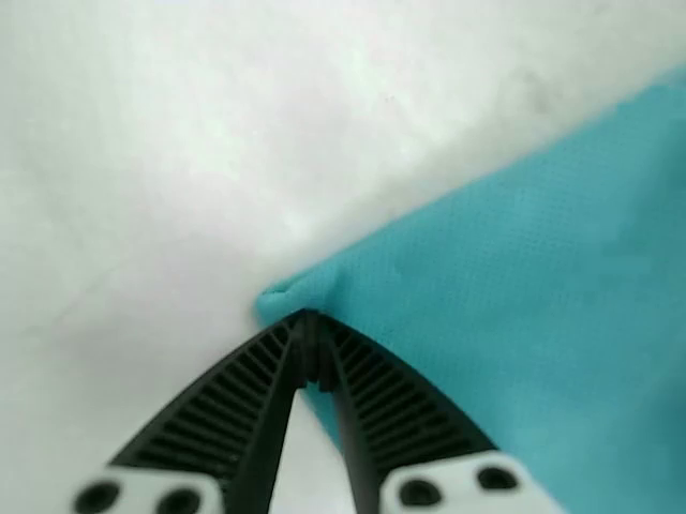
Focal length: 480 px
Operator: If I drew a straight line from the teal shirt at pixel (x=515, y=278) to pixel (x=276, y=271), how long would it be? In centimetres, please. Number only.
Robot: 5.9
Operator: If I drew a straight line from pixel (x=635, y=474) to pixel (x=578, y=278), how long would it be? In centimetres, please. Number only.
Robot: 6.0
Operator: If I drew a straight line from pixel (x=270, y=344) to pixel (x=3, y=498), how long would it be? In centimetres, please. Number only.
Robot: 11.0
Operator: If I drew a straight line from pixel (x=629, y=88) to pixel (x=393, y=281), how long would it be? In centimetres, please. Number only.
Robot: 6.8
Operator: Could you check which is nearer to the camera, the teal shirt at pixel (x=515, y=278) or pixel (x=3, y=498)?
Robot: teal shirt at pixel (x=515, y=278)
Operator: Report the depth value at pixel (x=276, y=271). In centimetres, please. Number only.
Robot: 12.4
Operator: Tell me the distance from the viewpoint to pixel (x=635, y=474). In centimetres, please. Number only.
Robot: 13.0
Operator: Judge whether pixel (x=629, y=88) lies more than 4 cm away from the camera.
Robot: yes
